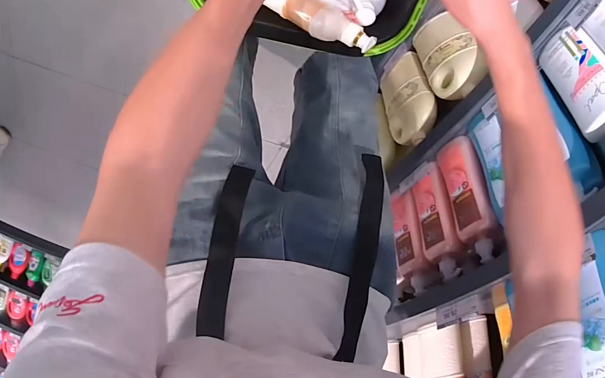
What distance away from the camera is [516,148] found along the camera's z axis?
273mm

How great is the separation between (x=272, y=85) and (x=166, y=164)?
1.020 metres

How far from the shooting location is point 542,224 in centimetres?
26.0

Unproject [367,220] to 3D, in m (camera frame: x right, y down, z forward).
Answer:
(0.088, 0.044, 0.476)

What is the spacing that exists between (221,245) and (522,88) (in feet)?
1.176

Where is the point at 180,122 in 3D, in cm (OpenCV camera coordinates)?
(-9.4, -5.0, 26.2)

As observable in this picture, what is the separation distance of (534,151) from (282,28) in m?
0.393

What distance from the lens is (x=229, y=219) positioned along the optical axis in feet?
1.410

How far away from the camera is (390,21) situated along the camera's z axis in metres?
0.513

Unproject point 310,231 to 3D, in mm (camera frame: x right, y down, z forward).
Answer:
(11, 55, 468)

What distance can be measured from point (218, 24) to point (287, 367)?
280 mm

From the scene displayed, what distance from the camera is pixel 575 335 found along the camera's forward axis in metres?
0.218

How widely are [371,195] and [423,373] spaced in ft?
1.503

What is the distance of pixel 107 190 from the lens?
8.58 inches

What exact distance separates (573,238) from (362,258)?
259 millimetres

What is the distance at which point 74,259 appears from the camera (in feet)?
0.603

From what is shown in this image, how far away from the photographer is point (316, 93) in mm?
673

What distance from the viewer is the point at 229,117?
490mm
